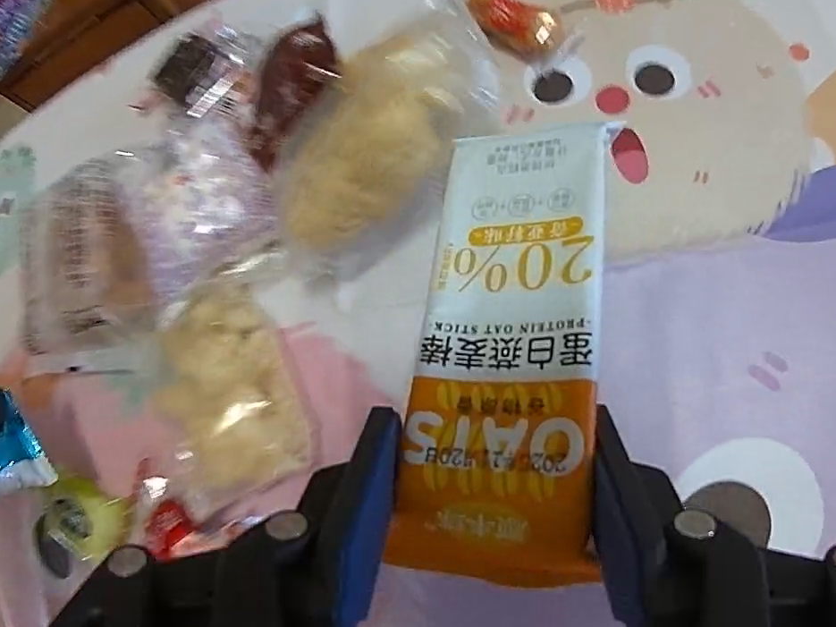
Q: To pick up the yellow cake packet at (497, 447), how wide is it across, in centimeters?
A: around 3.8 centimeters
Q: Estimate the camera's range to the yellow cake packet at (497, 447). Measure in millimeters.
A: around 103 millimeters
